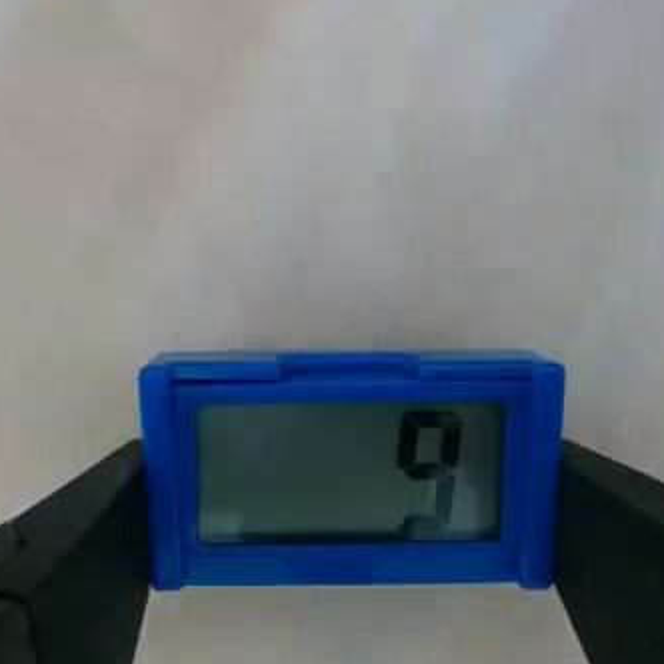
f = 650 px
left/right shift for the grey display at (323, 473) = left 0.4 centimeters
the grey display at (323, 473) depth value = 10.1 centimeters
